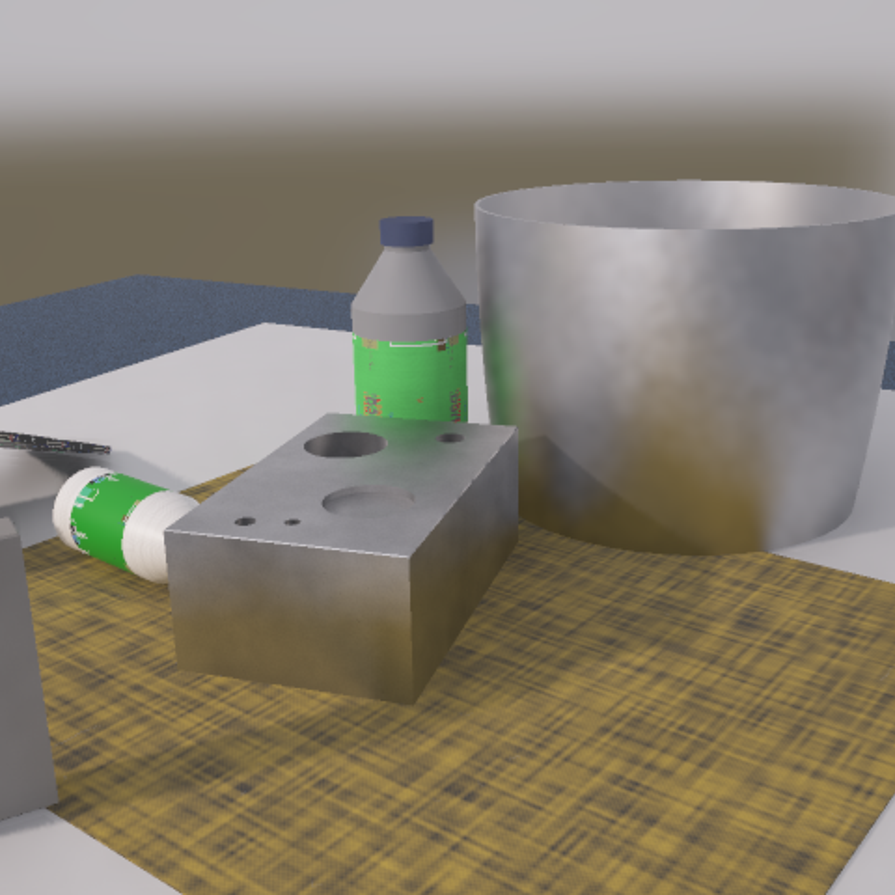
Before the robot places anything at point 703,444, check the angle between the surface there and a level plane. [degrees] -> 85°
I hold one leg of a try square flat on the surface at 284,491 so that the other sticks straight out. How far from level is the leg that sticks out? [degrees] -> 90°
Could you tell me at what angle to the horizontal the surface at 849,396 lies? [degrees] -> 85°
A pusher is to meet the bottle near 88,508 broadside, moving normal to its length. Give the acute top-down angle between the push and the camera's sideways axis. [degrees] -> 50°
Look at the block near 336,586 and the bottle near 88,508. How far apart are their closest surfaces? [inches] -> 0.4 in
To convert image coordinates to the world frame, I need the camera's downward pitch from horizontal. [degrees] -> 18°
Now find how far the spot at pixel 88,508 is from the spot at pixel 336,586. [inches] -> 7.1 in
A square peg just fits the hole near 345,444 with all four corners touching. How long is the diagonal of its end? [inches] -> 1.6 in
